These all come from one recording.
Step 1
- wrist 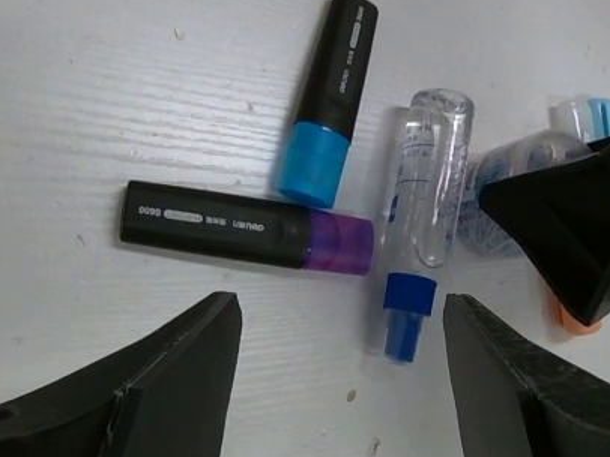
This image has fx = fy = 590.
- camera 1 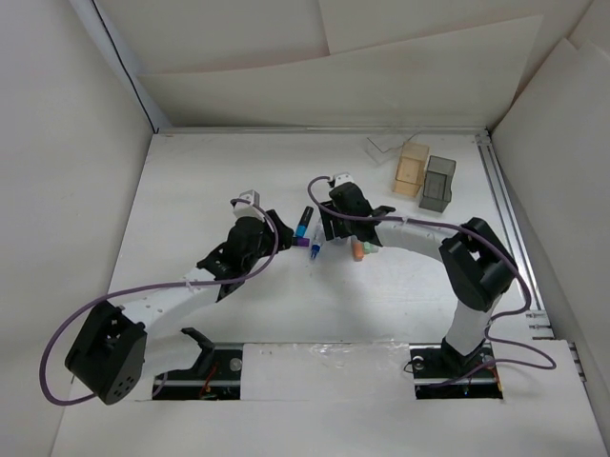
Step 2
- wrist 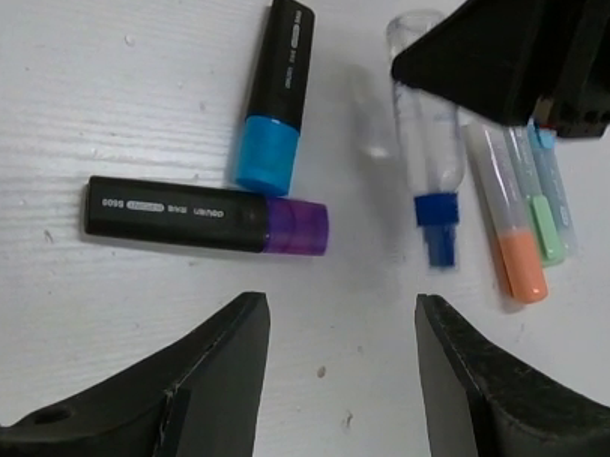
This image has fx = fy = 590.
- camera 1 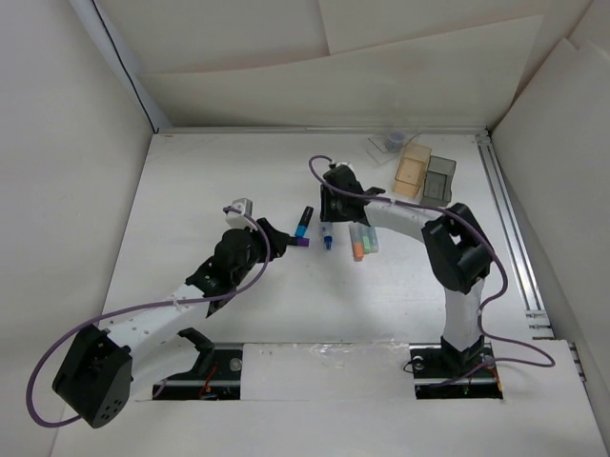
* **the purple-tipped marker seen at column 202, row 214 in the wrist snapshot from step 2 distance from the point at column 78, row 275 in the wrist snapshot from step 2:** 5.3 cm
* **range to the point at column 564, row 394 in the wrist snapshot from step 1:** 7.8 cm
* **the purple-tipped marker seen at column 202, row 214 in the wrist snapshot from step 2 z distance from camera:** 25.2 cm
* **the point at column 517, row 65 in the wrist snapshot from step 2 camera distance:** 22.1 cm
